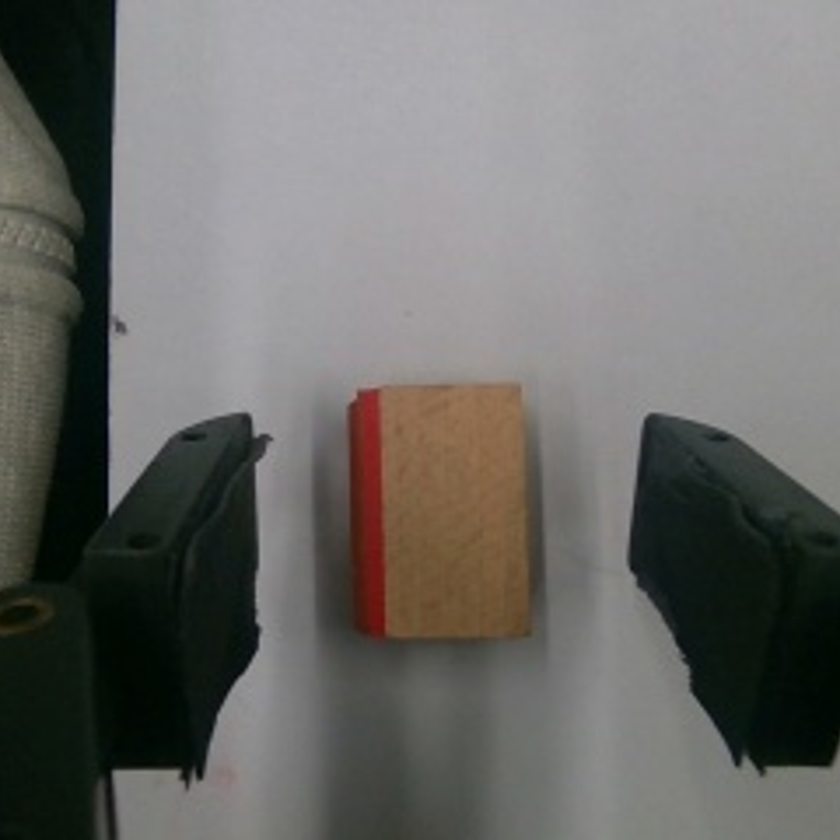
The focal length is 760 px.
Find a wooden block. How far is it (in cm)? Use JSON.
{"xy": [442, 512], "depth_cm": 10.3}
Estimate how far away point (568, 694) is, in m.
0.120
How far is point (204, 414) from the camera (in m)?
0.126
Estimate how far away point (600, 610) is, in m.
0.120
